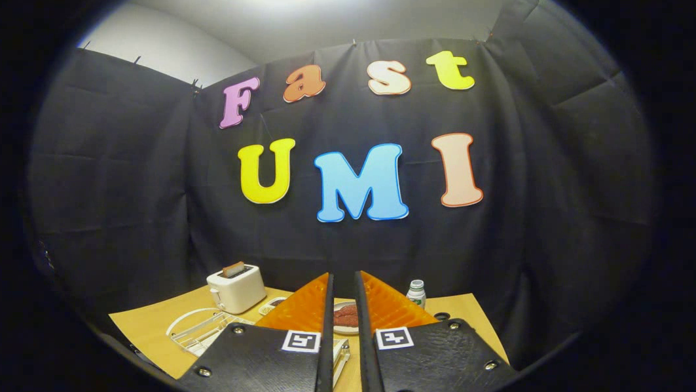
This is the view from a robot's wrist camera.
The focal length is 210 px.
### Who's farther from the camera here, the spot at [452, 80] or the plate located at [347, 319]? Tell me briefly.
It would be the spot at [452, 80].

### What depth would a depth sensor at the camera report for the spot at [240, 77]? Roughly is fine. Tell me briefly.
Its depth is about 976 mm.

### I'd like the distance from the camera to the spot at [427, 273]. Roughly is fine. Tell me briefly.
700 mm.

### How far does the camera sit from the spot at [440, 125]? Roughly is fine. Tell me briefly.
I'd say 730 mm.

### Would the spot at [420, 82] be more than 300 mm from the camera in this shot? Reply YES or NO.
YES.

